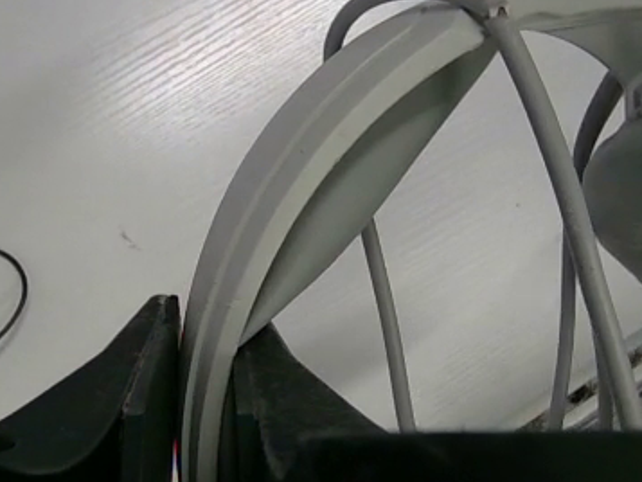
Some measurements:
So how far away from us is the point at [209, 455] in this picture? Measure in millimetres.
Approximately 113 millimetres

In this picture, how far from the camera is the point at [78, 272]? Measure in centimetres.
Approximately 35.6 centimetres

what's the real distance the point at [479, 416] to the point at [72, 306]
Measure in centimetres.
Approximately 22.4 centimetres

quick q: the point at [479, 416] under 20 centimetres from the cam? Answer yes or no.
No

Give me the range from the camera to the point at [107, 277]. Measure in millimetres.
Approximately 358 millimetres

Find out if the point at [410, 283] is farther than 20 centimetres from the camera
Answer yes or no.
Yes

